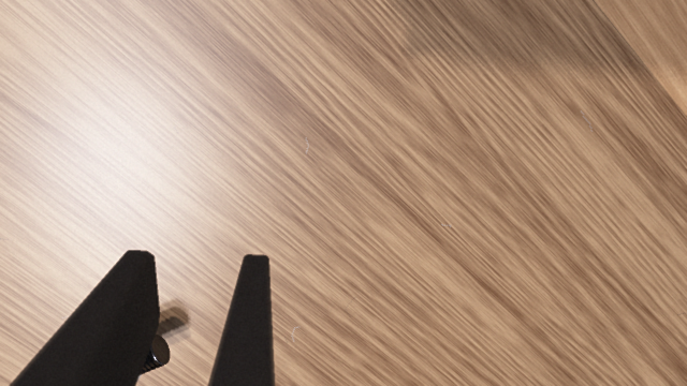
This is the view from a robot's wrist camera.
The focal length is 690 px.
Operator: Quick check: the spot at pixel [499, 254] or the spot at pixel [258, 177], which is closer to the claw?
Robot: the spot at pixel [258, 177]
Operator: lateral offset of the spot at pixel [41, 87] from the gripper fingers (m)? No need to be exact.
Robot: 0.08 m to the left
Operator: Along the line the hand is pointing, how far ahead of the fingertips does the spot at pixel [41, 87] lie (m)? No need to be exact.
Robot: 0.12 m
